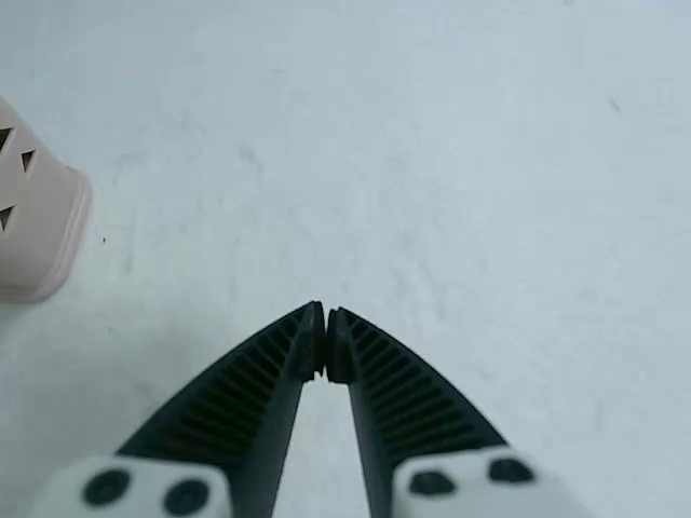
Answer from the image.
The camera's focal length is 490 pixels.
- pixel <324, 430> vs pixel <448, 113>, which is further away
Tell me briefly.
- Farther: pixel <448, 113>
- pixel <647, 488> vs pixel <655, 246>, which is further away
Tell me briefly.
- Farther: pixel <655, 246>
- pixel <634, 92> vs pixel <191, 401>, which is further away
Tell me briefly.
- Farther: pixel <634, 92>
- What's the range from the camera to pixel <340, 389> in mm? A rough figure will do. Tell me briefly.
- Roughly 211 mm from the viewpoint.
- Distance of pixel <191, 401> relative to pixel <340, 389> in mm? A rough figure will do. Answer in a sentence.
- It's about 121 mm.
